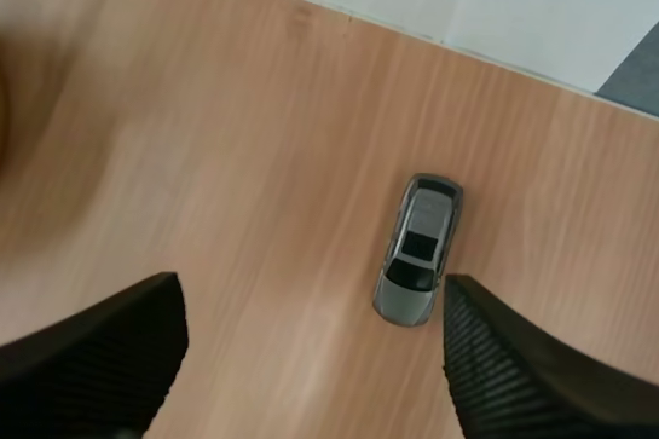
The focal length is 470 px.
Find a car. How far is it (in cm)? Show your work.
Position in the image: (418, 248)
Edges: (396, 323), (439, 175)
Apparent size = √((439 - 396)² + (323 - 175)²) = 154 px
True size ≈ 6.7 cm
Depth = focal length · true size / apparent size = 470 · 6.7 / 154 = 20.4 cm
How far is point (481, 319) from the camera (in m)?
0.09
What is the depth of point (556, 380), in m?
0.07
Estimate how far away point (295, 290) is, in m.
0.22
